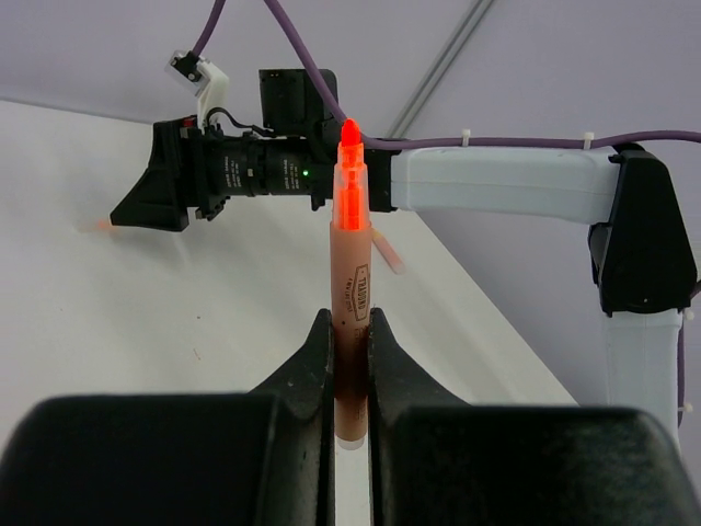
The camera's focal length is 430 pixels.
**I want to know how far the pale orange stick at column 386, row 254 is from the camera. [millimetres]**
Looks like 729 mm.

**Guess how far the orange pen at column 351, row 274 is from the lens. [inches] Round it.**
Close to 4 in.

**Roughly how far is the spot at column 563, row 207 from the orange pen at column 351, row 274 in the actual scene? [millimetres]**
~290 mm

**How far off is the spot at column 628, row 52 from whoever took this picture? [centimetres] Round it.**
That's 70 cm.

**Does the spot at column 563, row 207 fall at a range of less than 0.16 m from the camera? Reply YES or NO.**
NO

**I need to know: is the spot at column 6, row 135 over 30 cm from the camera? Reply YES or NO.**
YES

